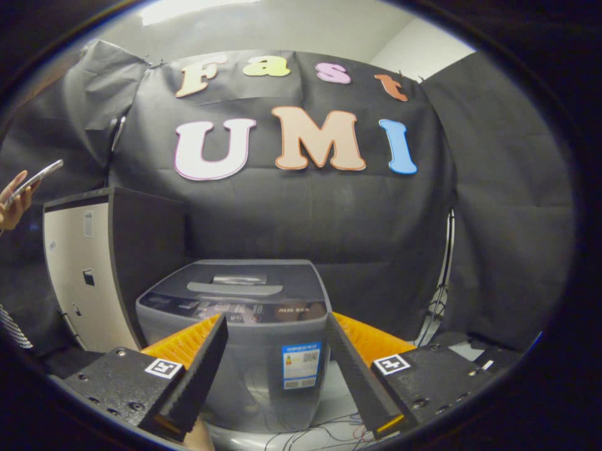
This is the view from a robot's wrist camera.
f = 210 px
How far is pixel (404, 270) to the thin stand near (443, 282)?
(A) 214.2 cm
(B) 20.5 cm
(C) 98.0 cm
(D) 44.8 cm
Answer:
D
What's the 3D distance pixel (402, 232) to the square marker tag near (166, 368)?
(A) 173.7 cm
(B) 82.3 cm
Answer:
B
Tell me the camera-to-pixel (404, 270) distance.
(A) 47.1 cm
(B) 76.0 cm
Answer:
B
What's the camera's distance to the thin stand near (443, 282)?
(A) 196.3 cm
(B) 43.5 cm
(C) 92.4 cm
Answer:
C
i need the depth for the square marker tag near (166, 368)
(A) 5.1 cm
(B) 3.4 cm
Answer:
A
